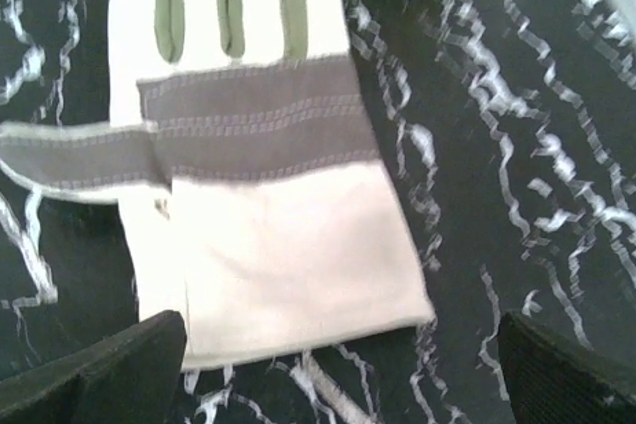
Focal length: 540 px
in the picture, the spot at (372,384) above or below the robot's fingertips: Below.
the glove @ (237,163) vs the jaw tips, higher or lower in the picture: Higher.
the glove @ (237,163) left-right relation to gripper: Left.
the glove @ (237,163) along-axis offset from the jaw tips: 5 in.
